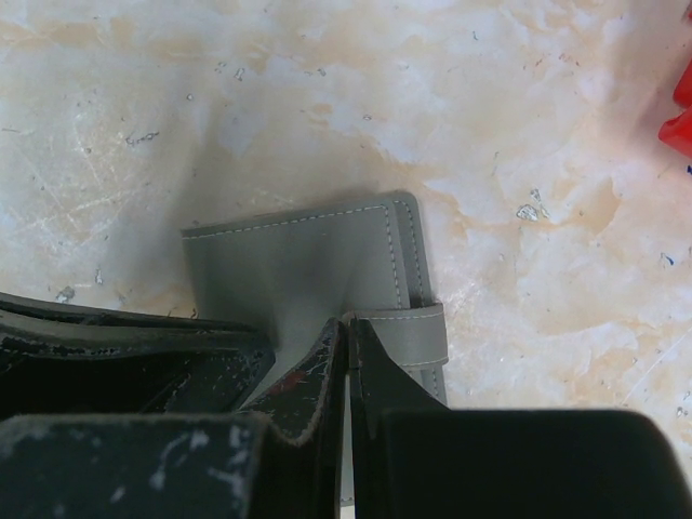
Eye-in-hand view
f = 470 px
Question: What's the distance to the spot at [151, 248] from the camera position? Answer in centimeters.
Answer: 17.0 cm

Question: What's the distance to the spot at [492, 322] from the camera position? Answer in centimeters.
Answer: 17.4 cm

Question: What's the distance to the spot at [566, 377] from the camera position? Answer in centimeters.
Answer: 17.7 cm

